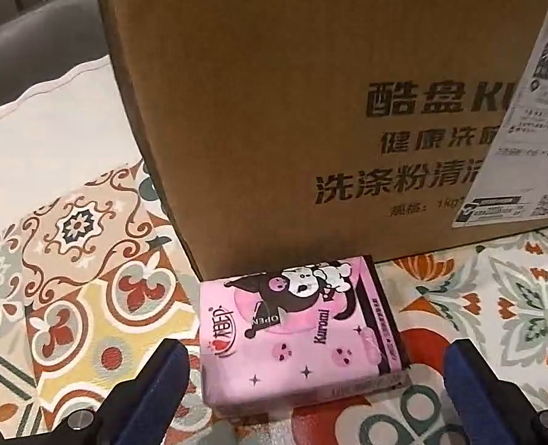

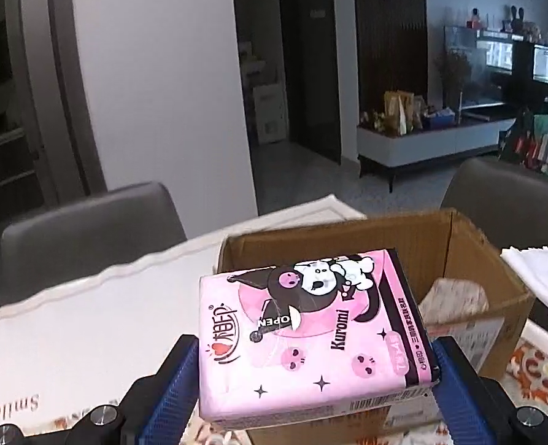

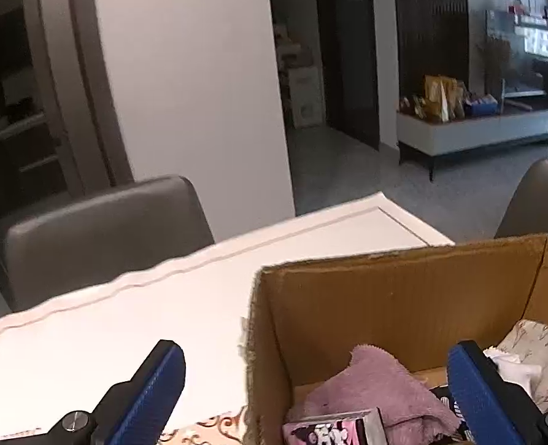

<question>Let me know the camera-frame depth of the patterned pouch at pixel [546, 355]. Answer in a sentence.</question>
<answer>From where the picture was taken, the patterned pouch at pixel [546, 355] is about 20.7 centimetres away.</answer>
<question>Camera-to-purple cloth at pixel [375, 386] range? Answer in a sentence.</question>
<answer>The purple cloth at pixel [375, 386] is at a depth of 24.7 centimetres.</answer>
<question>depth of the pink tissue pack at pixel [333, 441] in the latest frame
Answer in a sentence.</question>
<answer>The range from the camera to the pink tissue pack at pixel [333, 441] in the latest frame is 20.2 centimetres.</answer>
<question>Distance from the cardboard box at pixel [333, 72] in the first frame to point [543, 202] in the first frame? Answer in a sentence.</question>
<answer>Point [543, 202] in the first frame and the cardboard box at pixel [333, 72] in the first frame are 13.7 centimetres apart.</answer>
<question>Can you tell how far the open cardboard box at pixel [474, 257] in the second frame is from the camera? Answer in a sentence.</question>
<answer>The photo places the open cardboard box at pixel [474, 257] in the second frame at a depth of 31.4 centimetres.</answer>
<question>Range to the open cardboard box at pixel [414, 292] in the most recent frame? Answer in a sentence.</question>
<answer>The estimated depth of the open cardboard box at pixel [414, 292] in the most recent frame from the camera is 26.7 centimetres.</answer>
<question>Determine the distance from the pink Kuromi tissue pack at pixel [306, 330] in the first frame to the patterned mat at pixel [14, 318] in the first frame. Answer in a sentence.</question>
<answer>Between the pink Kuromi tissue pack at pixel [306, 330] in the first frame and the patterned mat at pixel [14, 318] in the first frame, the distance is 16.7 centimetres.</answer>
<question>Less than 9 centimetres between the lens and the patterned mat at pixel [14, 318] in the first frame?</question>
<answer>No</answer>
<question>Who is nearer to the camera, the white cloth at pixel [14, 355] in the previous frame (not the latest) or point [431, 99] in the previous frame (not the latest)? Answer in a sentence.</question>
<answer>Weighing the white cloth at pixel [14, 355] in the previous frame (not the latest) against point [431, 99] in the previous frame (not the latest) for camera distance, the nearer is the white cloth at pixel [14, 355] in the previous frame (not the latest).</answer>
